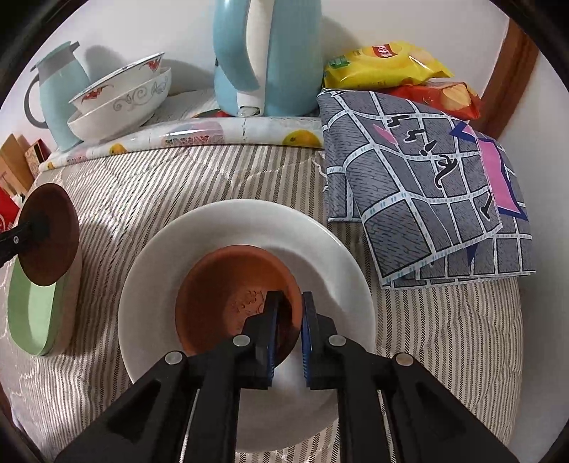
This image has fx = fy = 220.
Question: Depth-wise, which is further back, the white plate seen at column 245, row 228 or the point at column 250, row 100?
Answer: The point at column 250, row 100.

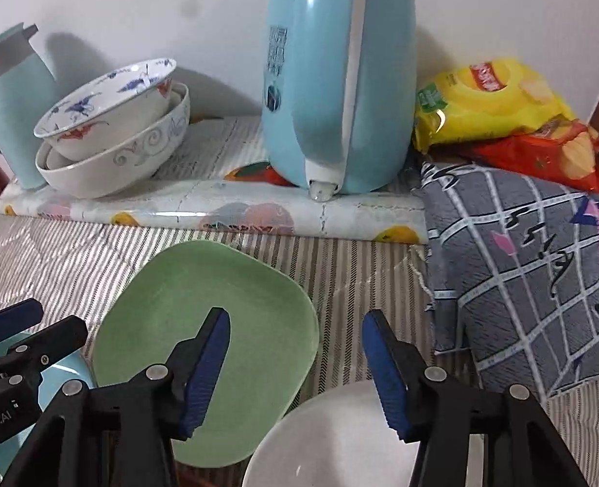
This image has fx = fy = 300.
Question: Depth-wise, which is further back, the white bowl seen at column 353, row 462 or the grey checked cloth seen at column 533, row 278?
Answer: The grey checked cloth.

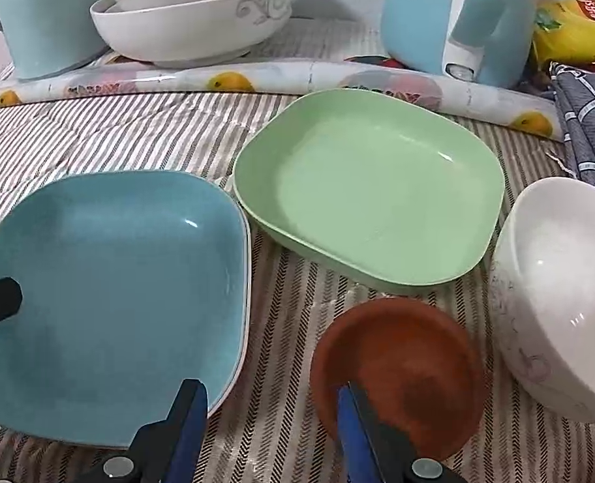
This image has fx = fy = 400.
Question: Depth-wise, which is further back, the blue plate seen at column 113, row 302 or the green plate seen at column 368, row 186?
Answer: The green plate.

